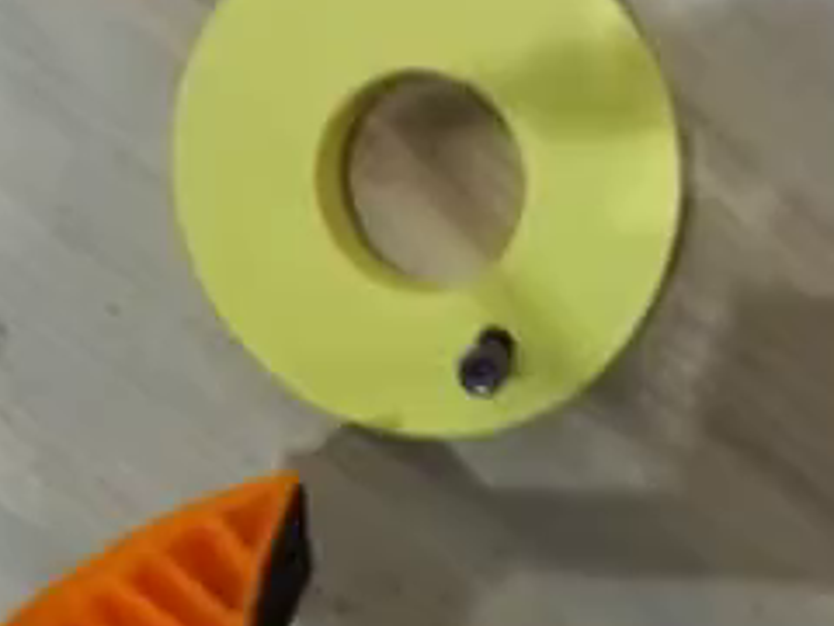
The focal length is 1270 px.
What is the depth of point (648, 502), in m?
0.25
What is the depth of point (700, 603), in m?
0.25
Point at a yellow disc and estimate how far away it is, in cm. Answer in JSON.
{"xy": [255, 203], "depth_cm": 22.8}
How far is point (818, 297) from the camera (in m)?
0.23
